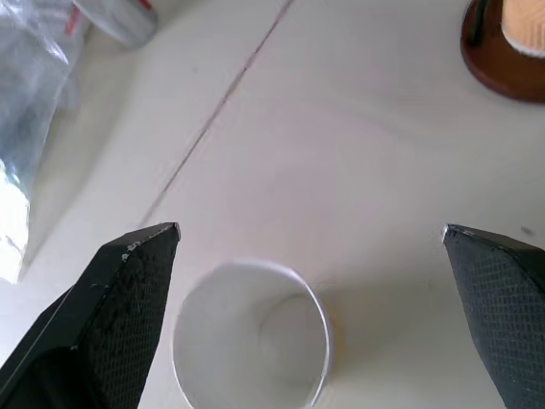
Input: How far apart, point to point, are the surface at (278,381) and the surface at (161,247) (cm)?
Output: 15.6 cm
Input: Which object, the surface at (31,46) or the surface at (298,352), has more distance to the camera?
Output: The surface at (31,46)
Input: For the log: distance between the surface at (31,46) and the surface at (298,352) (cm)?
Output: 33.1 cm
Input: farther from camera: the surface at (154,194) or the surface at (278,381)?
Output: The surface at (154,194)
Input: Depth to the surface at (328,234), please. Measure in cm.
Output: 23.4 cm
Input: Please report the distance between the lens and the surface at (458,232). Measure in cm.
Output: 9.2 cm
